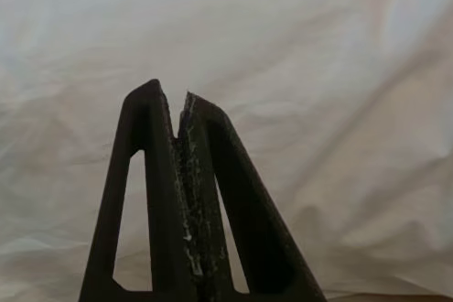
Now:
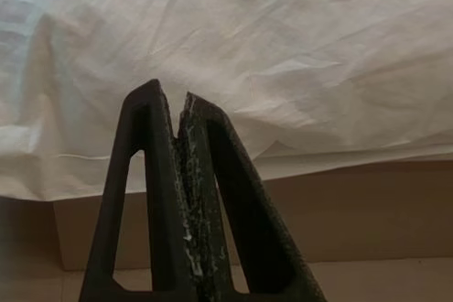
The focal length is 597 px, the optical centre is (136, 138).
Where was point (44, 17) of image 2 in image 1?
out of view
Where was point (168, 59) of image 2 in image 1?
out of view
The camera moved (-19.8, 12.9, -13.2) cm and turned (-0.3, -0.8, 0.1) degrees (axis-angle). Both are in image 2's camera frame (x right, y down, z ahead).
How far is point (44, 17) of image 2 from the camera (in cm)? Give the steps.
Match in image 1: out of view, so can't triangulate
Depth ~ 49.8 cm
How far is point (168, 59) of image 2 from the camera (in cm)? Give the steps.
Match in image 1: out of view, so can't triangulate
Depth ~ 50.4 cm
